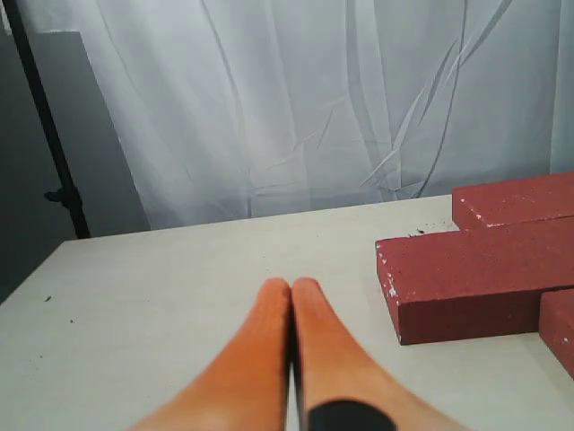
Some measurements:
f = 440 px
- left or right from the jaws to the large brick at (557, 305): right
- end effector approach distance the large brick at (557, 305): 0.220 meters
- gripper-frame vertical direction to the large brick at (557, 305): down
